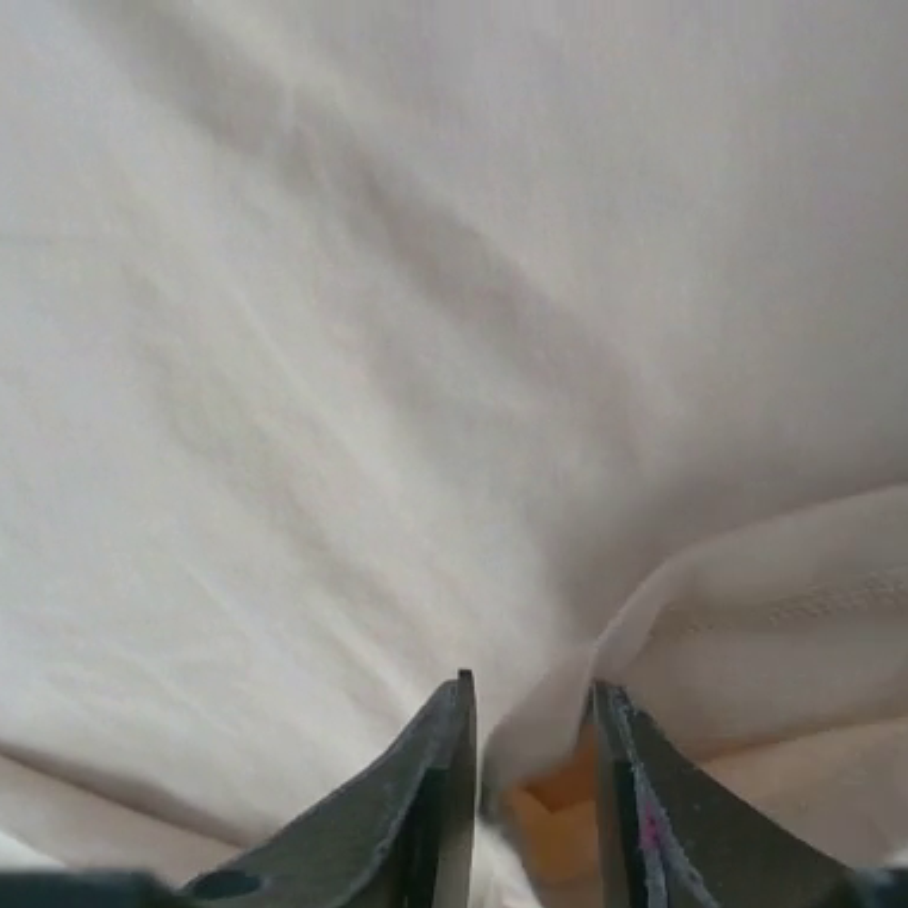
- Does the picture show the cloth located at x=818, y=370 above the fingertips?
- yes
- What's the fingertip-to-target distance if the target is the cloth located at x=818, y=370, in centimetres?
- 6.8cm
